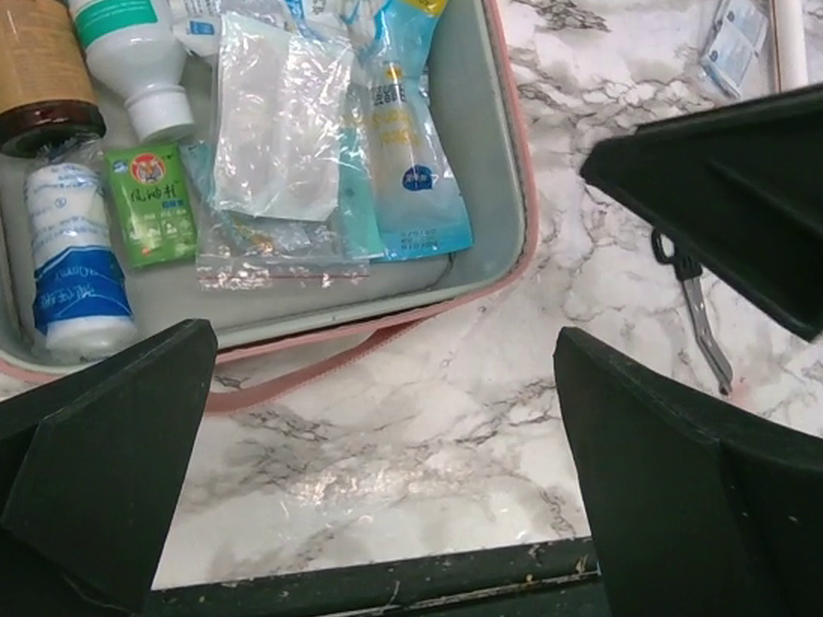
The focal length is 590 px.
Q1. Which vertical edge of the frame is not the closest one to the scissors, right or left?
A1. Left.

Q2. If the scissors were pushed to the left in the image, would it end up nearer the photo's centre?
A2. Yes.

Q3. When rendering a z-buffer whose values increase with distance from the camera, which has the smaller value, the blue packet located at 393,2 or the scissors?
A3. The blue packet.

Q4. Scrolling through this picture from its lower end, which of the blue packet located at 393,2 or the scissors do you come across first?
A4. The scissors.

